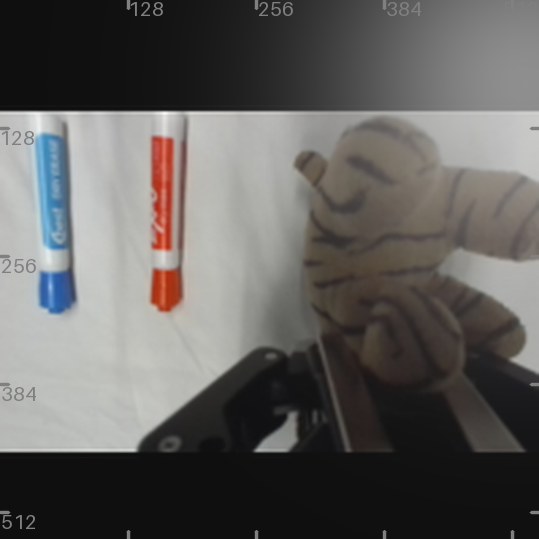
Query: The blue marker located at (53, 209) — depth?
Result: ~21.0 cm
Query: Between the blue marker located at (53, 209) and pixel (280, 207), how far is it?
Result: ~14.0 cm
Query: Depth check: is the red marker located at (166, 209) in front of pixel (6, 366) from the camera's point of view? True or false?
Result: true
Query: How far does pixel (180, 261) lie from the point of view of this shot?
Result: ~21.6 cm
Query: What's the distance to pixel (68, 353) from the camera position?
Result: ~24.0 cm
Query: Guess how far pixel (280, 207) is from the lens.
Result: ~20.6 cm
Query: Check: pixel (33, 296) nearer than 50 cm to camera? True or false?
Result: true
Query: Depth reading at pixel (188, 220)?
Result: ~21.3 cm
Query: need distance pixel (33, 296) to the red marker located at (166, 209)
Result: ~12.1 cm
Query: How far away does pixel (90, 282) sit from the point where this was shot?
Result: ~22.8 cm
